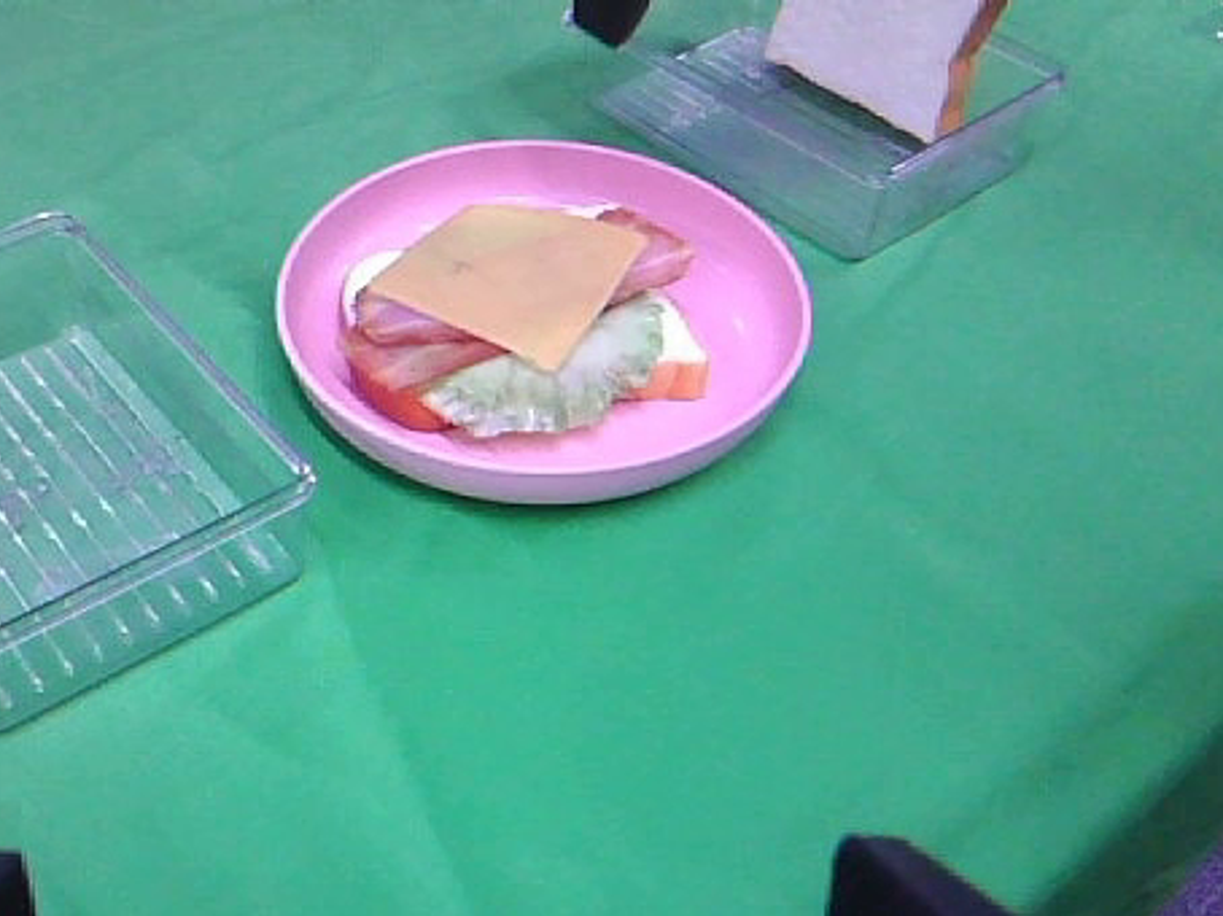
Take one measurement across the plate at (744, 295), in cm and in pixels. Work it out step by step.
Actual span ≈ 20.7 cm
Edges: (278, 321), (809, 321)
Apparent span = 809 - 278 = 531 px
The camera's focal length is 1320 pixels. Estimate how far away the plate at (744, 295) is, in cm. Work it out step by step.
Depth = focal length * actual span / apparent span = 1320 * 20.7 / 531 = 51.5 cm
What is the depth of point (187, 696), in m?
0.44
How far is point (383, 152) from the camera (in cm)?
64.9
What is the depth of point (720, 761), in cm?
42.1
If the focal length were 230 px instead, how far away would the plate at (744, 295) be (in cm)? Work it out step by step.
Depth = focal length * actual span / apparent span = 230 * 20.7 / 531 = 9.0 cm
